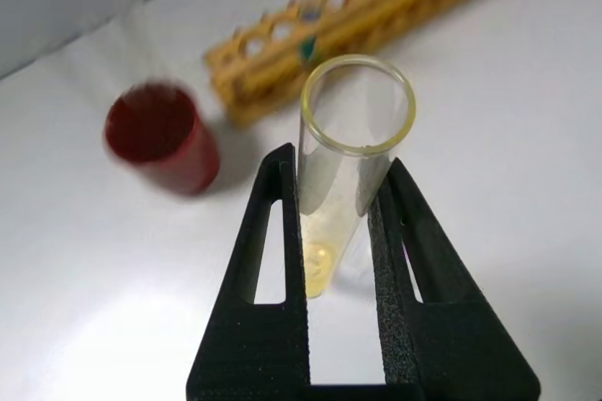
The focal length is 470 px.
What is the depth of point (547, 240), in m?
0.387
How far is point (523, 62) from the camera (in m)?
0.452
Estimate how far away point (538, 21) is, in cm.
46.6
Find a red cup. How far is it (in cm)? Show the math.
Pixel: (158, 137)
Edge pixels: (116, 100), (218, 168)
Span in pixels = √((218 − 116)² + (168 − 100)²) = 123 px
Real span ≈ 10.6 cm
Distance = focal length × real span ÷ span in pixels = 470 × 10.6 ÷ 123 = 40.5 cm
